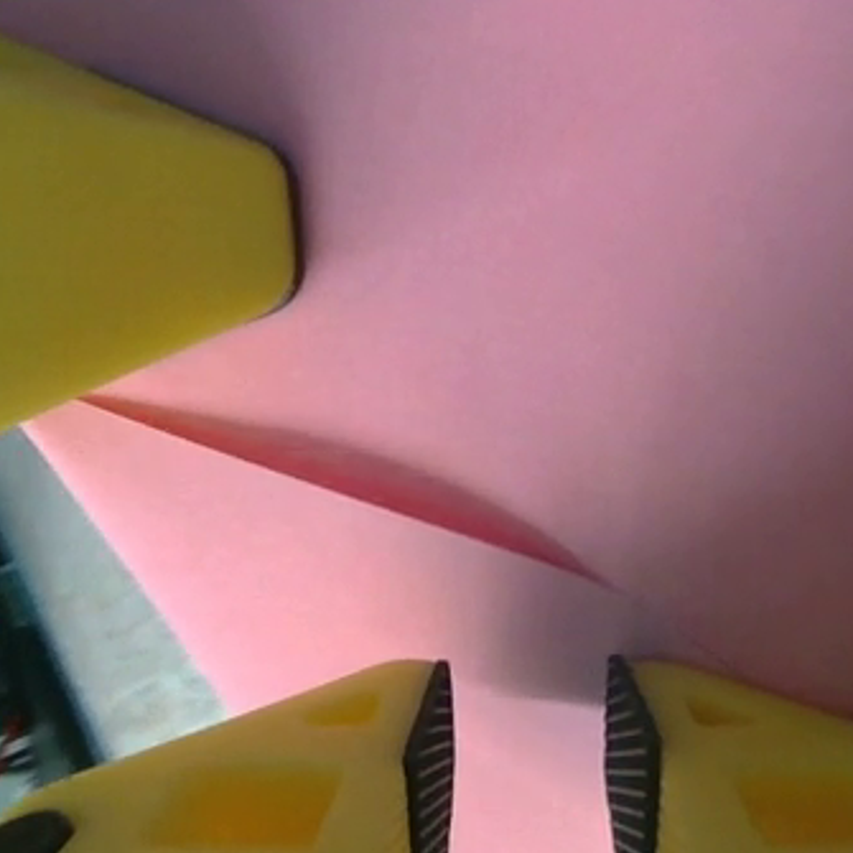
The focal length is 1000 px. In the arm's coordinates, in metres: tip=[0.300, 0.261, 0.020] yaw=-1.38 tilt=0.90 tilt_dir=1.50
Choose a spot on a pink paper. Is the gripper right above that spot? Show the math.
Pink paper: pixel (673, 49)
Spot straight below the gripper: (588, 679)
Offset right in the image: about 0.009 m
Offset up in the image: about 0.059 m
Image right, in the arm's axes = (cos(yaw), sin(yaw)) = (cos(-1.38), sin(-1.38)) = (0.190, -0.982)
Image up, in the arm's axes = (-sin(yaw), cos(yaw)) = (0.982, 0.190)
Move = offset right * image right + offset up * image up = 0.009 * (0.190, -0.982) + 0.059 * (0.982, 0.190) = (0.060, 0.002) m
New position = tip + move = (0.300, 0.261) + (0.060, 0.002) = (0.360, 0.263) m
Length of the move = sqrt(0.060^2 + 0.002^2) = 0.060 m
Lined up (within 0.02 m)? 0.060 >= 0.02, so no
